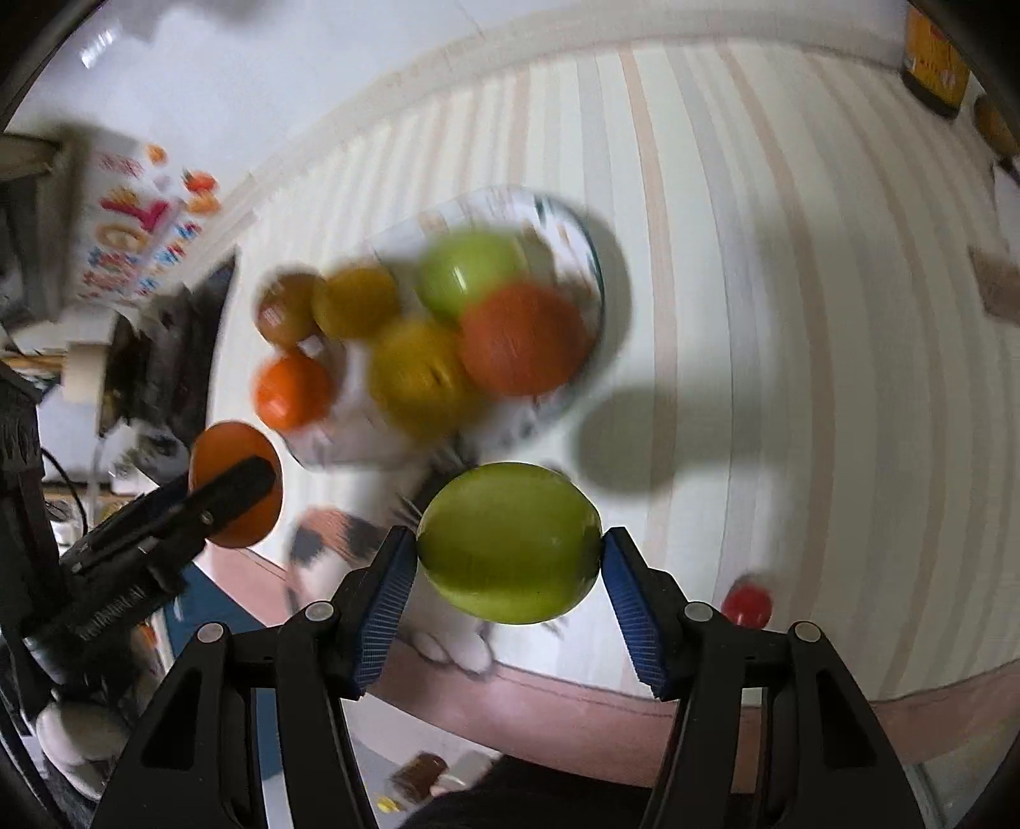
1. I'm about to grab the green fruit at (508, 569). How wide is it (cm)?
about 5.3 centimetres
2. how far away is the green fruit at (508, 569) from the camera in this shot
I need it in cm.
about 10.0 centimetres
